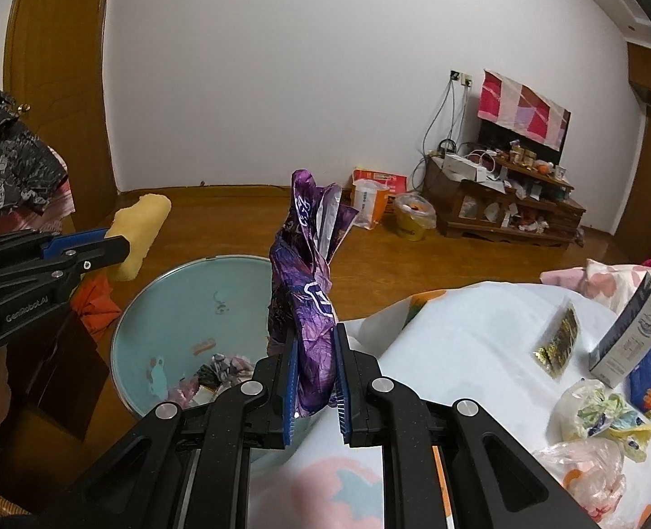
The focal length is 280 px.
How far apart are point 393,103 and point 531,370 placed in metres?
1.83

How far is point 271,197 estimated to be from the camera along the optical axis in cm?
191.3

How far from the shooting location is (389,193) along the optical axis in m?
1.63

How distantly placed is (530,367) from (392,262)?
120.6 cm

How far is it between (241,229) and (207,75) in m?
1.07

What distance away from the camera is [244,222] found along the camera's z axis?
160.5 cm

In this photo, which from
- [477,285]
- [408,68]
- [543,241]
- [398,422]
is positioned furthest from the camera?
[543,241]

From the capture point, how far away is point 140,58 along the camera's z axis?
3.882 feet

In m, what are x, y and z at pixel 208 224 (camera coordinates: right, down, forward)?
(-0.700, -0.238, 1.556)

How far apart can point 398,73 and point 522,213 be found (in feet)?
4.23

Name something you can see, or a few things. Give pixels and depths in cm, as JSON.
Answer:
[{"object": "purple wrapper", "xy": [311, 303], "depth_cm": 11.3}]

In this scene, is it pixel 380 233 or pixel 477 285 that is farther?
pixel 380 233

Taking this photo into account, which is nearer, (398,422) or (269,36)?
(398,422)

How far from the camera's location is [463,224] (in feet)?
5.20

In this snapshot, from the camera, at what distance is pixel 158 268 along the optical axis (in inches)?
47.60

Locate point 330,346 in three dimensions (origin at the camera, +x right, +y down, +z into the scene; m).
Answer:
(0.002, 0.030, 0.101)

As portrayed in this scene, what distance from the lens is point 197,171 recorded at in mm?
1789

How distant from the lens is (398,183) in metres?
1.72
